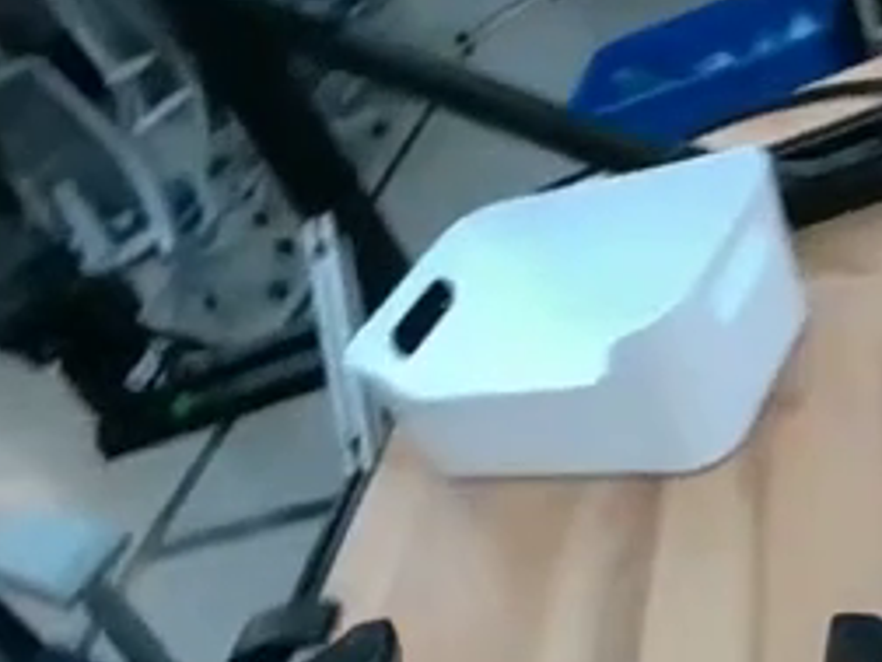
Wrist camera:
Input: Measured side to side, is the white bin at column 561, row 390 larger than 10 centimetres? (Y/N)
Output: Y
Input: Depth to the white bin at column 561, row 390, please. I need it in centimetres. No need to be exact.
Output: It's 48 centimetres away.
